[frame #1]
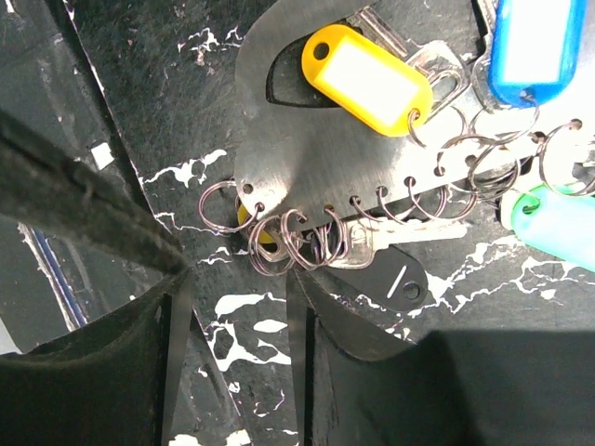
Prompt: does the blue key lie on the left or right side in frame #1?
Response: Right.

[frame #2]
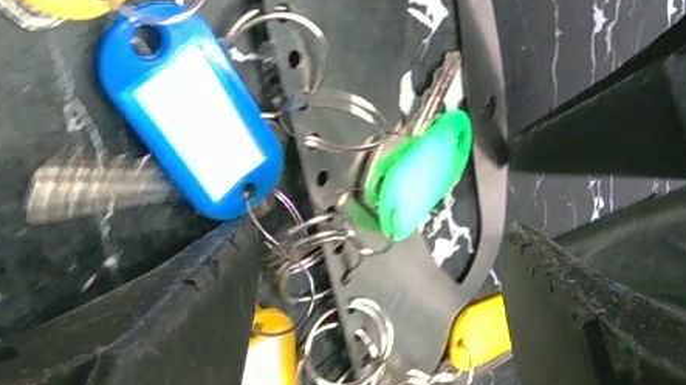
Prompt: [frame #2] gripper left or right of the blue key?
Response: Right.

